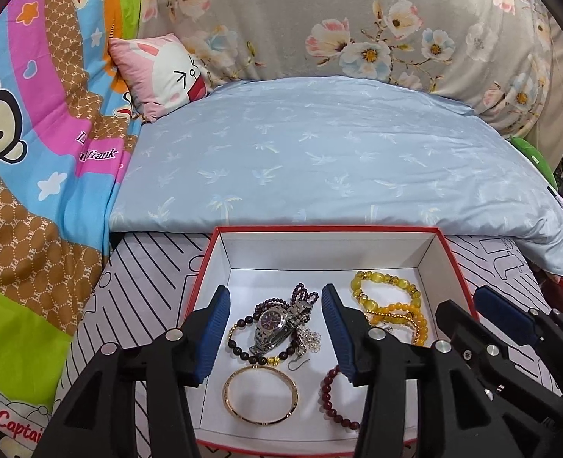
Q1. Guess how far the surface at (356, 169) is from the lens.
A1. Roughly 33.5 cm from the viewpoint.

Q2. How far does the steel watch at (274, 326) lie from the point of view of this shot?
A2. 18.4 cm.

Q3. How big is the depth gap between the surface at (258, 81) and the surface at (423, 290)?
A3. Around 57.9 cm deeper.

